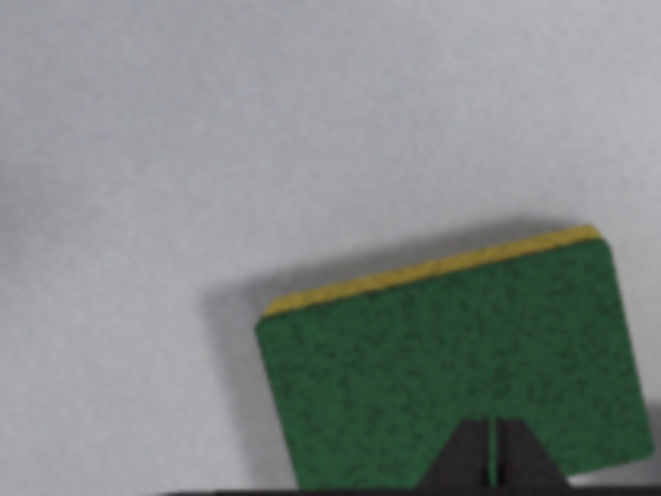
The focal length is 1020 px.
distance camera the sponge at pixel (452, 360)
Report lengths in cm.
28.7 centimeters
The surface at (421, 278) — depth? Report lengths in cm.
29.1 centimeters
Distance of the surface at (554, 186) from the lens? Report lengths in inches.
11.8 inches
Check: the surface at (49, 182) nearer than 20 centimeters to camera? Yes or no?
No
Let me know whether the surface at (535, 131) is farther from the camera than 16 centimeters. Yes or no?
Yes
